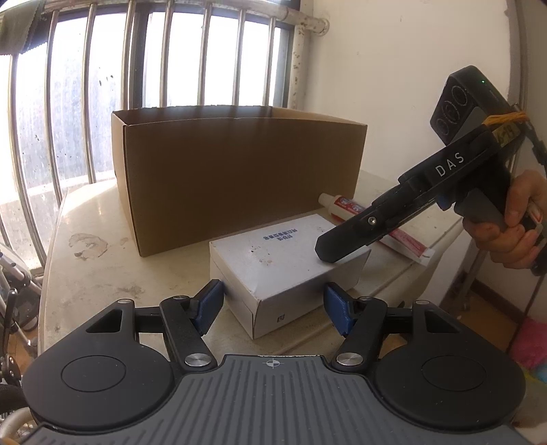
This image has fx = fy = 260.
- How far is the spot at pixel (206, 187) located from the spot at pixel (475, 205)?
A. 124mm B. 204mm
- B
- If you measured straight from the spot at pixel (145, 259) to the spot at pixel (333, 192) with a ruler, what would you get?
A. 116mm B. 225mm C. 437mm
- B
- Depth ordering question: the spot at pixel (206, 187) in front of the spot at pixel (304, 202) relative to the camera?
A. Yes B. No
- A
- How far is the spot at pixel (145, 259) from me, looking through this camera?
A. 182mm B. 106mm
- A
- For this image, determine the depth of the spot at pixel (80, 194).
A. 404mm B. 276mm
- B
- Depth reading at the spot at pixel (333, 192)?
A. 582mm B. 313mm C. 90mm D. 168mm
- B
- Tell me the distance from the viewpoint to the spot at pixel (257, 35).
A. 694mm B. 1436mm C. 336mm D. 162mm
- A
